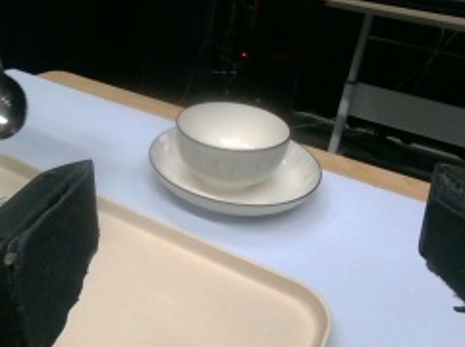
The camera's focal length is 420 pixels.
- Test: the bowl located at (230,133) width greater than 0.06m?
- Yes.
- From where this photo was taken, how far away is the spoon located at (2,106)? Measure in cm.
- The depth is 30.0cm.
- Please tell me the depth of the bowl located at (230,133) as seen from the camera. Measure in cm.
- 46.7cm.
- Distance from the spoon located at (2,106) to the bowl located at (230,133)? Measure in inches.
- About 9.4in.
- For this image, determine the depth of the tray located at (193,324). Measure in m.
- It's 0.285m away.
